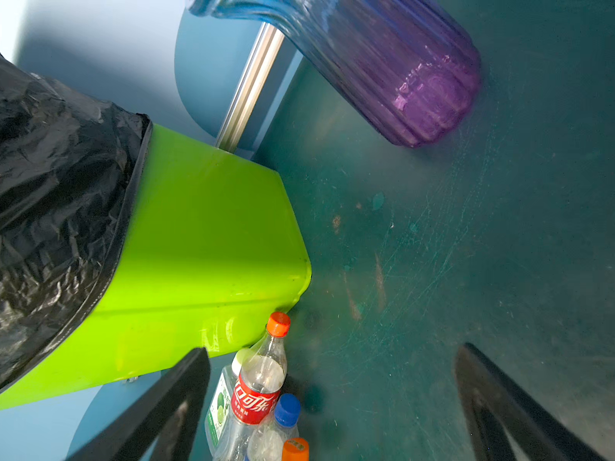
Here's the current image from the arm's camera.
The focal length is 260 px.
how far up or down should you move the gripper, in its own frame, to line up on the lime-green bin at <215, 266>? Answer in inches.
3.3 inches down

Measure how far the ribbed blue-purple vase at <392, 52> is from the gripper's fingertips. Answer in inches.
roughly 7.0 inches

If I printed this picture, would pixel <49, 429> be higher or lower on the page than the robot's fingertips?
lower

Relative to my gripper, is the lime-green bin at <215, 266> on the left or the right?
left

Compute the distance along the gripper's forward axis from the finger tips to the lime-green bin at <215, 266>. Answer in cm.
roughly 16.0 centimeters

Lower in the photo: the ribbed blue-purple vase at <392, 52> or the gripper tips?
the gripper tips

